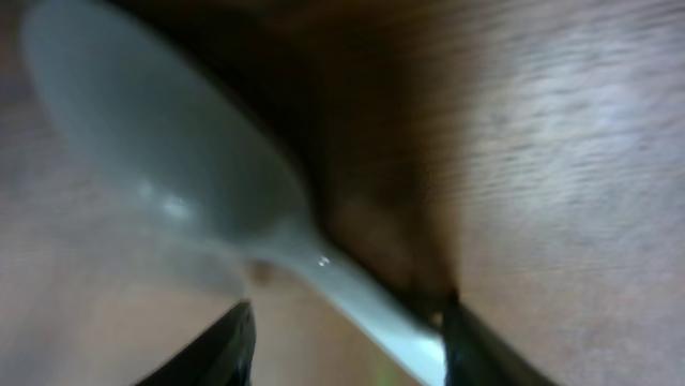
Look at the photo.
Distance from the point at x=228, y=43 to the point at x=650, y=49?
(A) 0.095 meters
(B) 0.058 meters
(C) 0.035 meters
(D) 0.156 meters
(B) 0.058 meters
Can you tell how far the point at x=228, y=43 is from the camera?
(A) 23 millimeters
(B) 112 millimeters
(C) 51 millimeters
(C) 51 millimeters
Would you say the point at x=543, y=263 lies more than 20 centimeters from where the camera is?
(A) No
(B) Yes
(A) No
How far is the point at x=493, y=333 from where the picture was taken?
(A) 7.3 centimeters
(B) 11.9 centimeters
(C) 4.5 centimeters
(A) 7.3 centimeters
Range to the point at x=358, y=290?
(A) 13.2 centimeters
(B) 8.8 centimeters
(B) 8.8 centimeters
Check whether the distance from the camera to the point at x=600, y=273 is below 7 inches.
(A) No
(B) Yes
(B) Yes
